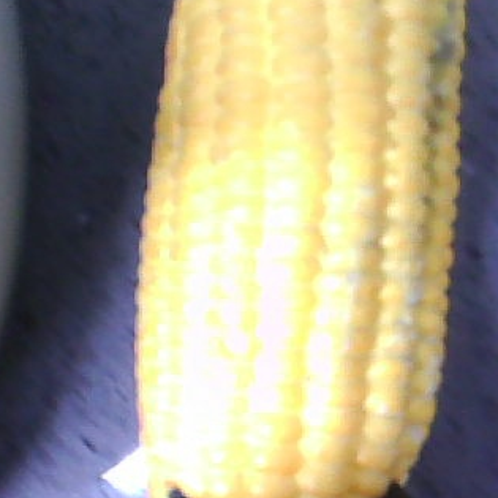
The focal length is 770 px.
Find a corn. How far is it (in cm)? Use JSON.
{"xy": [296, 253], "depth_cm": 9.6}
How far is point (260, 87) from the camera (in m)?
0.099
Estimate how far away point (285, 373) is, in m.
0.096
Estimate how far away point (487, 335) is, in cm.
14.1
